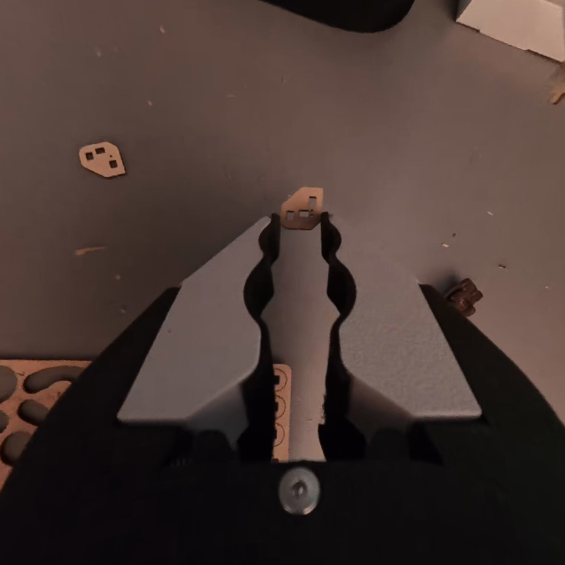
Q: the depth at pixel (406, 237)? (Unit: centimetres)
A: 19.9 cm
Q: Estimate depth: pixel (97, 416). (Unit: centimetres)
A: 6.9 cm
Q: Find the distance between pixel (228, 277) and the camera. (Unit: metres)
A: 0.100 m
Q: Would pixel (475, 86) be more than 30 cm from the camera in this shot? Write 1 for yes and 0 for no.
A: 0
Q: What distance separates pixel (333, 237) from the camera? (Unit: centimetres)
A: 11.8 cm
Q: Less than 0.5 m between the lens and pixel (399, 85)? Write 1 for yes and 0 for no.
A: 1
